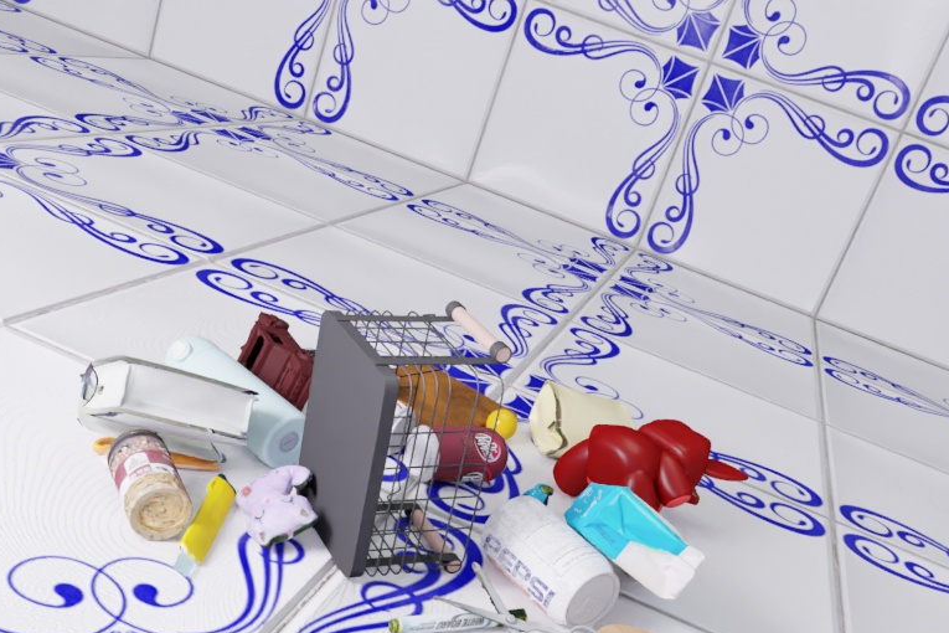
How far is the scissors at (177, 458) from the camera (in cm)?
110.6
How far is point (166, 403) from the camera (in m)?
1.088
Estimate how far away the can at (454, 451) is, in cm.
129.6
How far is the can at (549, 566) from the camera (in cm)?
110.9
